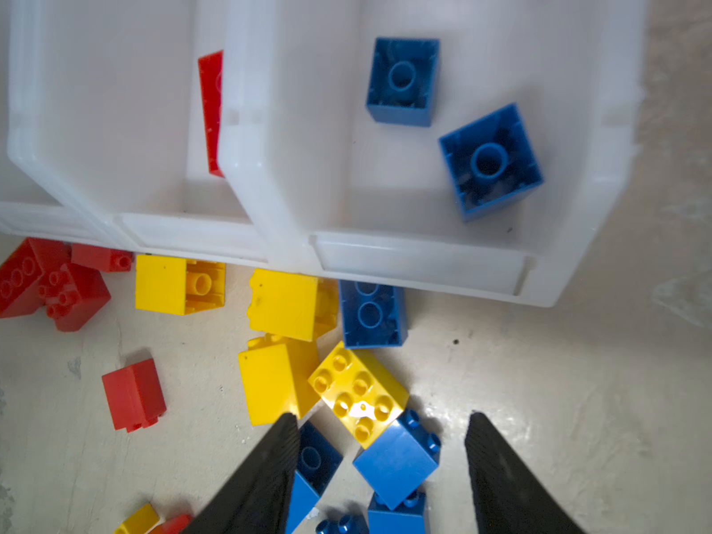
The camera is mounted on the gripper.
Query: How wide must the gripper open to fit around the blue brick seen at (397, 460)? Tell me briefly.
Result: roughly 4.2 cm
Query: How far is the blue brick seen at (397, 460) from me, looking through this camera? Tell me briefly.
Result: 16.3 cm from the camera.
